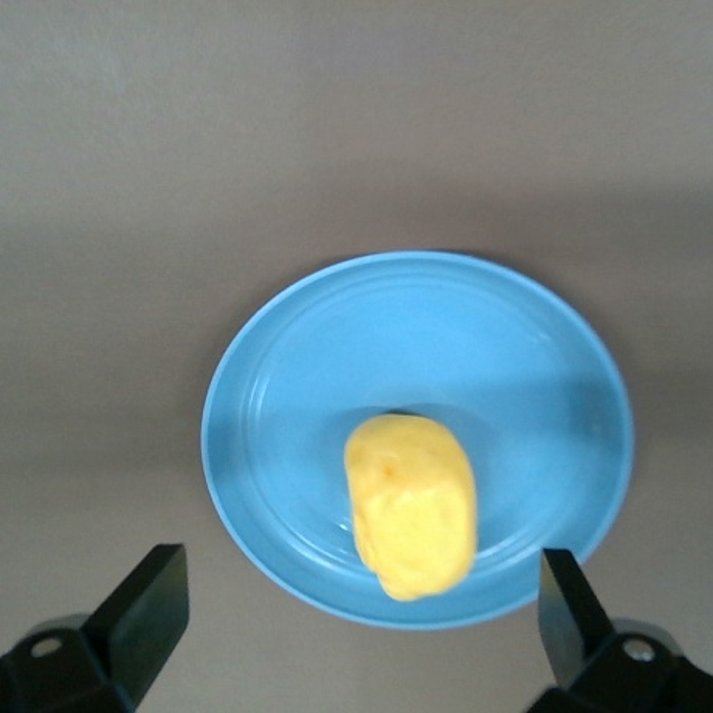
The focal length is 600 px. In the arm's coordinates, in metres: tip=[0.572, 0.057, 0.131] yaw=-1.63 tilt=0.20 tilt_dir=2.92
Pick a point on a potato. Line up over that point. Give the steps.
Potato: pixel (409, 504)
Going straight down, the gripper lands at: (391, 384)
Offset right in the image ≈ 0.009 m
Offset up in the image ≈ -0.039 m
Image right, in the arm's axes = (cos(yaw), sin(yaw)) = (cos(-1.63), sin(-1.63)) = (-0.059, -0.998)
Image up, in the arm's axes = (-sin(yaw), cos(yaw)) = (0.998, -0.059)
Move = offset right · image right + offset up · image up = 0.009 · (-0.059, -0.998) + (-0.039) · (0.998, -0.059) = (-0.039, -0.007) m
Target = tip + move = (0.572, 0.057) + (-0.039, -0.007) = (0.533, 0.050) m
Distance to move = √((-0.039)² + (-0.007)²) = 0.040 m
Lined up to begin with (within 0.02 m)? 0.040 ≥ 0.02, so no
